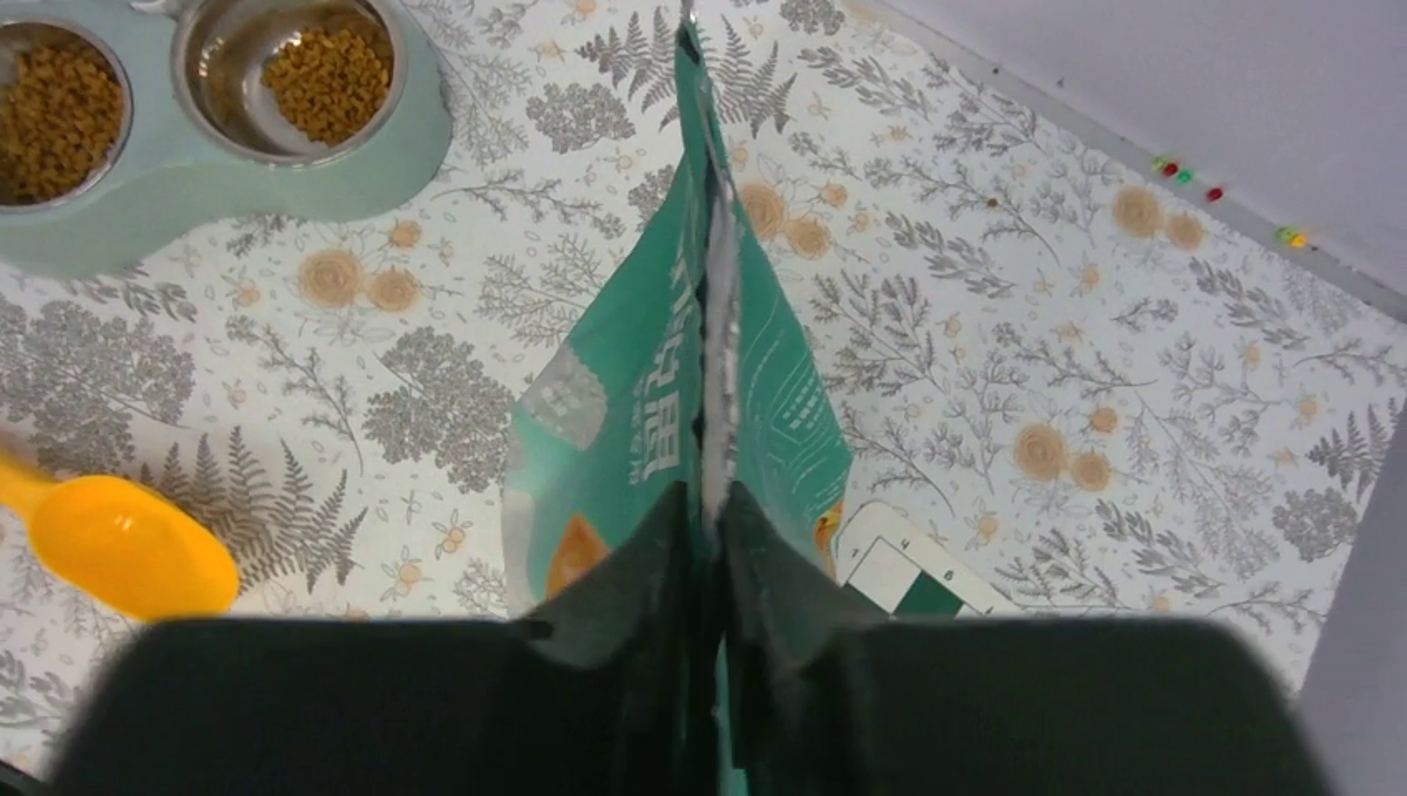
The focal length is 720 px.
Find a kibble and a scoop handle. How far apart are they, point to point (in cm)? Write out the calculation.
Kibble: pixel (324, 73), depth: about 46.0 cm
Scoop handle: pixel (27, 485), depth: about 39.6 cm
Gap in the image plane: about 29.0 cm
Depth gap = 46.0 - 39.6 = 6.4 cm
Total distance = sqrt(gap in the image plane^2 + depth gap^2) = sqrt(29.0^2 + 6.4^2) = 29.7 cm
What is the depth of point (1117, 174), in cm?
54.3
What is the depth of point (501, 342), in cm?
47.5
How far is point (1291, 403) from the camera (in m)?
0.534
